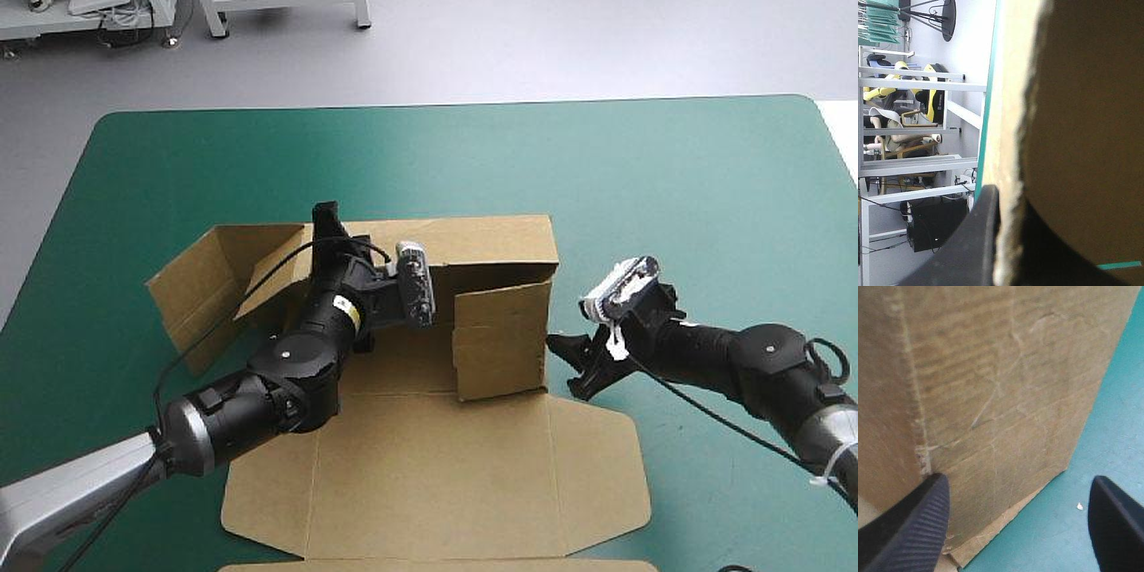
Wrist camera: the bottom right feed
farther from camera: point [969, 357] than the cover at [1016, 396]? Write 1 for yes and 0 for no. 0
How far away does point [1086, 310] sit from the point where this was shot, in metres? 0.114 metres
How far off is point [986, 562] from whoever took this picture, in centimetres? 20.5 centimetres
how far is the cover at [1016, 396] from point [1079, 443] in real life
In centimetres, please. 13.3 centimetres
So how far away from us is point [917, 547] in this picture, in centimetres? 9.2 centimetres
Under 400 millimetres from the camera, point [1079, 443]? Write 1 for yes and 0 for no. 1
